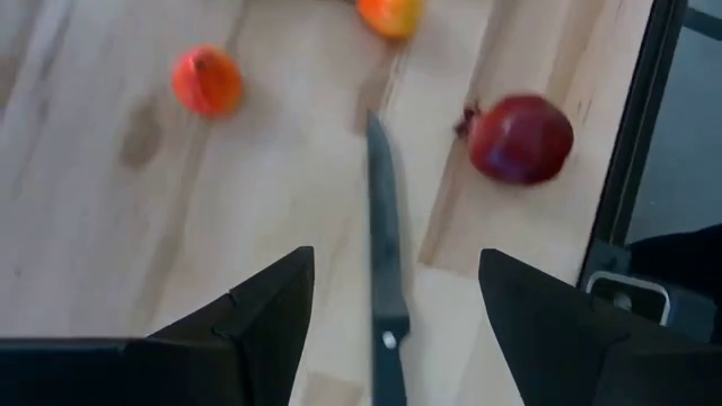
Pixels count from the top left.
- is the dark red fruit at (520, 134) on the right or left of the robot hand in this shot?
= right
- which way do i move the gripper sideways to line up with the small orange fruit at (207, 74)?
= left
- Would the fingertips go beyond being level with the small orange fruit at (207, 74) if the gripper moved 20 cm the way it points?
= yes
